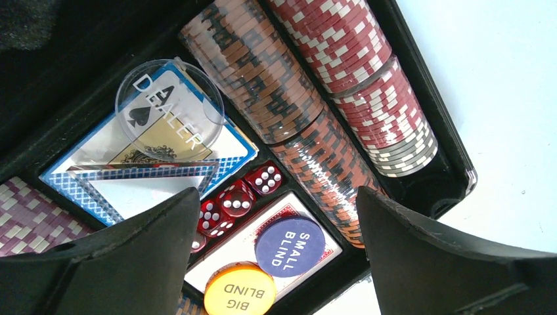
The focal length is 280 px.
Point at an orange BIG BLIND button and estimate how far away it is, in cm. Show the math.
Pixel: (240, 291)
Endpoints: (205, 290), (275, 290)
Size in the image = 275 − 205 = 70 px
Real size ≈ 4.7 cm
Depth = focal length × real size ÷ size in the image = 280 × 4.7 ÷ 70 = 18.8 cm
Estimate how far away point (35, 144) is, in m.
0.120
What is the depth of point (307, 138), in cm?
14.2
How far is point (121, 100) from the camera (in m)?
0.131
